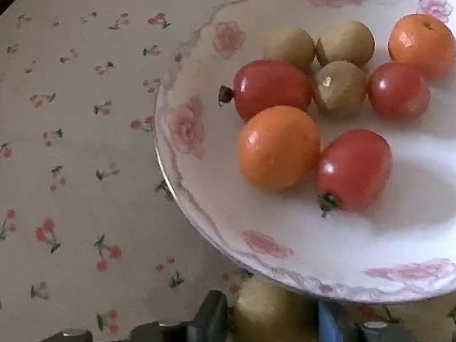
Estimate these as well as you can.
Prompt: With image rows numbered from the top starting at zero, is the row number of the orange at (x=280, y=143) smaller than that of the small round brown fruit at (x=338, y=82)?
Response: no

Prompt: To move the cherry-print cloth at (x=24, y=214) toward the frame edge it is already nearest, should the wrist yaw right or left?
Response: right

